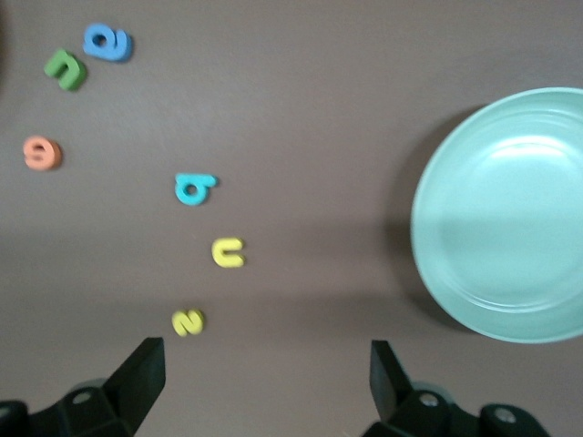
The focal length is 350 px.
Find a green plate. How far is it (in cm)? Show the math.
Location: (509, 218)
Opposite edges: (496, 101), (496, 339)
Size in pixels = 339 - 101 = 238 px
Actual size ≈ 19.0 cm
Depth = focal length × actual size / size in pixels = 350 × 19.0 / 238 = 27.9 cm
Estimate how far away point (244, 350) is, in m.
0.32
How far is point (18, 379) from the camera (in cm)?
32.7
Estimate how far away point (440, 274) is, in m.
0.29
